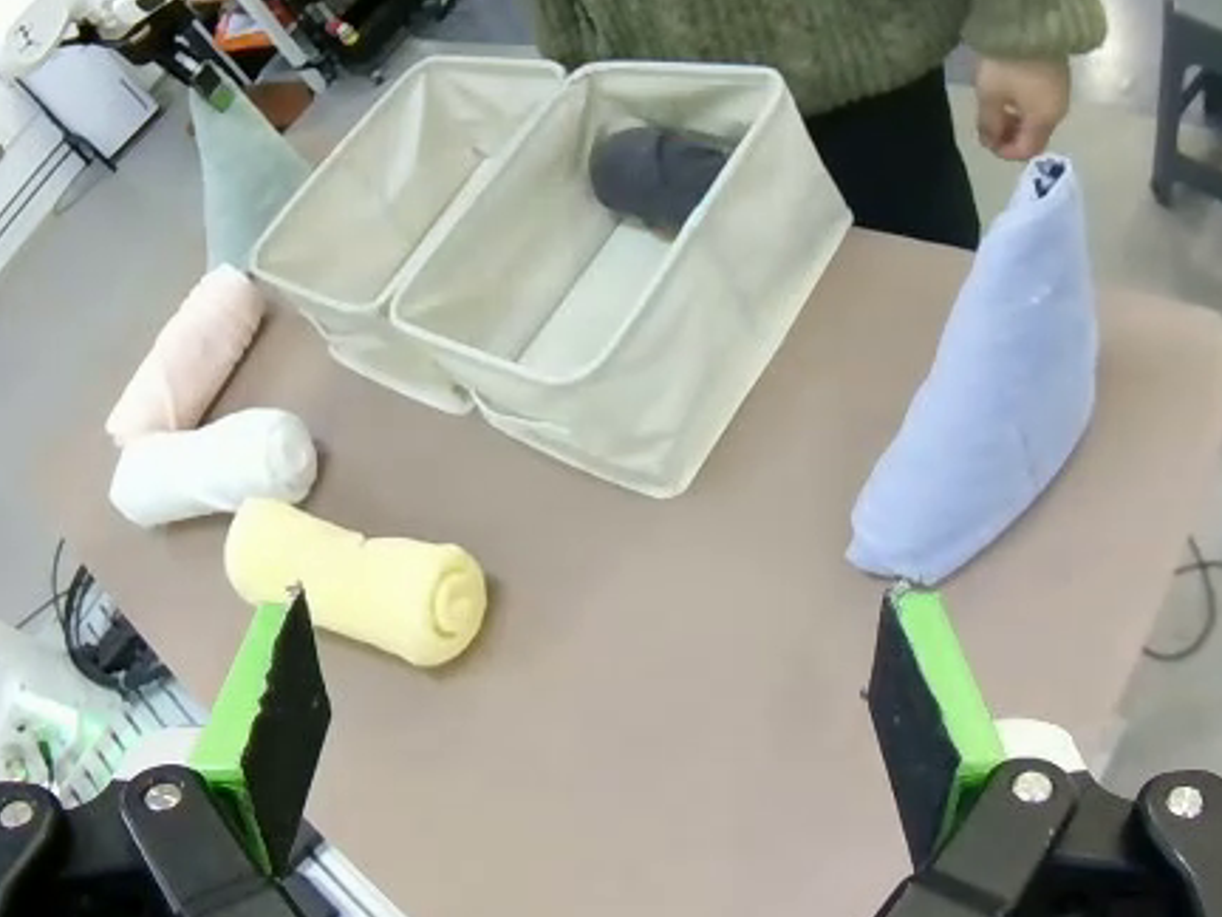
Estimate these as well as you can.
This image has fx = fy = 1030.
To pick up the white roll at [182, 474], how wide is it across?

Looks like 0.073 m.

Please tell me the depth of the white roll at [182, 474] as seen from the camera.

I'd estimate 0.870 m.

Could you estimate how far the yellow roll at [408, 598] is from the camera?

It's roughly 0.669 m from the lens.

